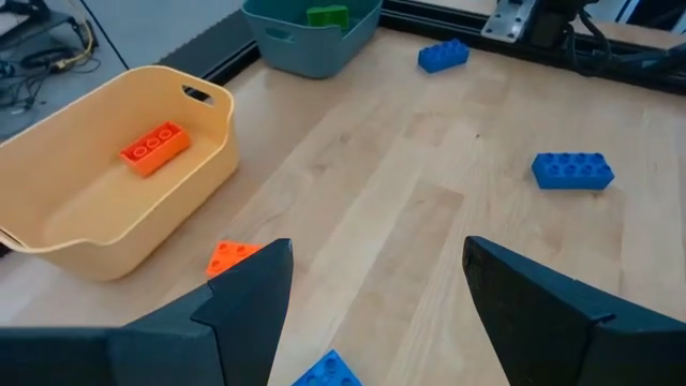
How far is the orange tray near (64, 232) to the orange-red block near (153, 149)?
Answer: 11.2 cm
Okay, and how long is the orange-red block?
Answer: 6.4 cm
